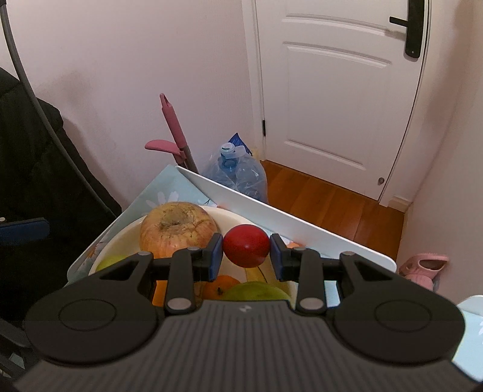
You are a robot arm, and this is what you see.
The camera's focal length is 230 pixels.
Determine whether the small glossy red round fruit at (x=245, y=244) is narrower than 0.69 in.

No

